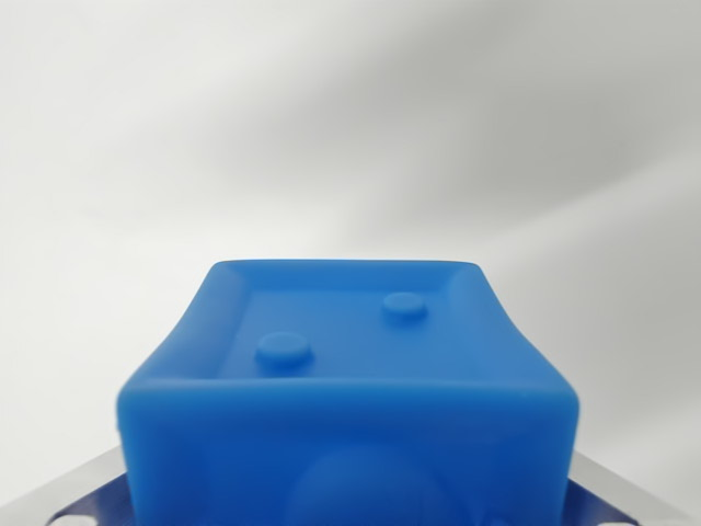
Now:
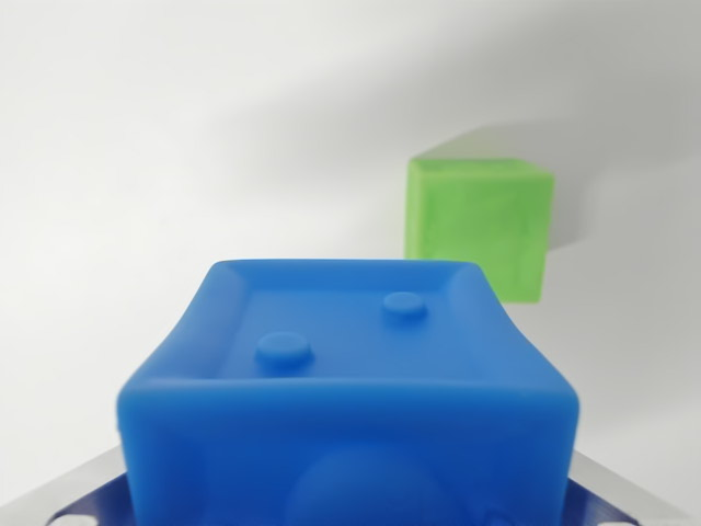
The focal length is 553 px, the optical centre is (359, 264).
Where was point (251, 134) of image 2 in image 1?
out of view
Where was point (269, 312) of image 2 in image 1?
moved
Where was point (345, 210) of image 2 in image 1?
out of view
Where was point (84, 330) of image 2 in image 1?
[511, 279]
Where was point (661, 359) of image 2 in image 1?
out of view
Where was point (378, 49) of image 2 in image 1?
out of view
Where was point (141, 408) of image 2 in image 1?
on the gripper
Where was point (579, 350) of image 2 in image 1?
out of view
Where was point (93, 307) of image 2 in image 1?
[525, 251]
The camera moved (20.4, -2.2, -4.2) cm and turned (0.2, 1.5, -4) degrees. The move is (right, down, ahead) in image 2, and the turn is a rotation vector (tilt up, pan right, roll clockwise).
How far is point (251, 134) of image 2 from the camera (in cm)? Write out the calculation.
Same point in image 1: out of view, so can't triangulate
Depth by eye: about 26.2 cm
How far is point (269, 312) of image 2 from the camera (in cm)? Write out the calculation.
Same point in image 1: it moved, so can't triangulate
Depth by eye: about 9.7 cm
